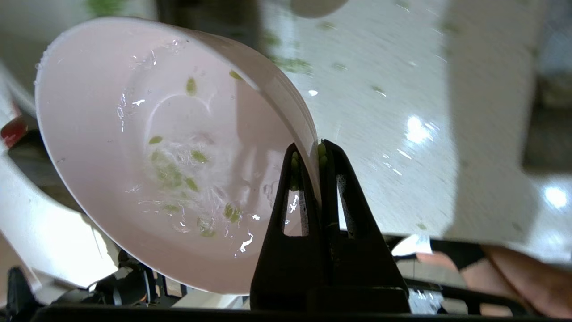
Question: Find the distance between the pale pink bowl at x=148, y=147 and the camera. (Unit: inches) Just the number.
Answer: 7.1

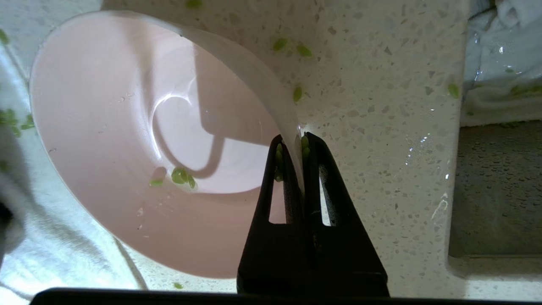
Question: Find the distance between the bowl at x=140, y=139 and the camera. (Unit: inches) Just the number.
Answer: 7.0

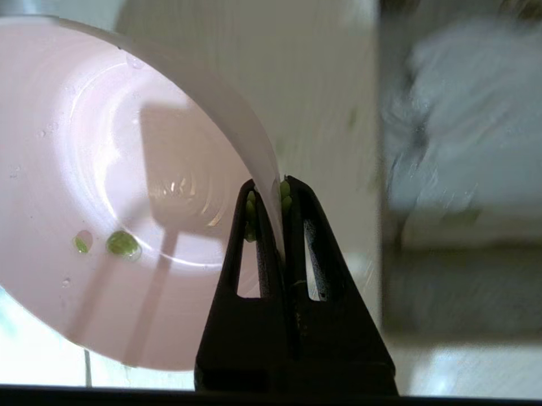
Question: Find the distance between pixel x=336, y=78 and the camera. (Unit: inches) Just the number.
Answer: 10.8

